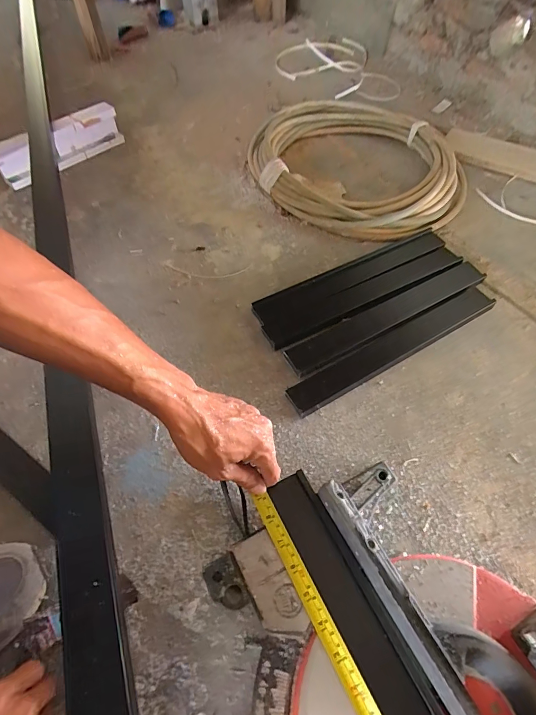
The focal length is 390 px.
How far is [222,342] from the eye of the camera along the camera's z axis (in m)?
0.617

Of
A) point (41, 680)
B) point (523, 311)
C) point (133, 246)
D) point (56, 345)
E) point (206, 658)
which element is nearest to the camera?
point (56, 345)

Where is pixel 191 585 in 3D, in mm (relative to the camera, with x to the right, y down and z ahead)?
(-86, 257, 436)

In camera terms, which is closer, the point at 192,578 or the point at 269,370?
the point at 192,578

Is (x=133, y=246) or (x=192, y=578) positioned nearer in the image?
(x=192, y=578)

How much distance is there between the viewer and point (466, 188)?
77.5 centimetres

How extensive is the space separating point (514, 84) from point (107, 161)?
931mm

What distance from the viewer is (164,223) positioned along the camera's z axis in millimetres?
760

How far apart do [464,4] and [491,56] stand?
129 mm

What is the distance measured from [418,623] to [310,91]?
116.2 cm

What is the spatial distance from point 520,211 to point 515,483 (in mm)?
561

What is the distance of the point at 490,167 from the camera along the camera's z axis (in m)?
0.826

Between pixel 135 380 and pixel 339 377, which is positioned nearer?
pixel 135 380

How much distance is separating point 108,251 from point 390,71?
3.024ft

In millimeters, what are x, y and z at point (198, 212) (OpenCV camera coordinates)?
(-137, -289, 769)

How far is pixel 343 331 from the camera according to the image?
59.7 cm

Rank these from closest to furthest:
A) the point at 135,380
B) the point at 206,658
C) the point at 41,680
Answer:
the point at 135,380 → the point at 41,680 → the point at 206,658

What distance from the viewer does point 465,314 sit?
2.063 feet

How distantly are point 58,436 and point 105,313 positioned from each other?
425mm

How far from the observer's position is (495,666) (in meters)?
0.331

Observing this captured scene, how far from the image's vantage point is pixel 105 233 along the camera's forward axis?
771 millimetres

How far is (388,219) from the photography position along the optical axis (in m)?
0.713

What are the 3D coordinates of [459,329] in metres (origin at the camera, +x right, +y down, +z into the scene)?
(0.306, -0.045, 0.617)
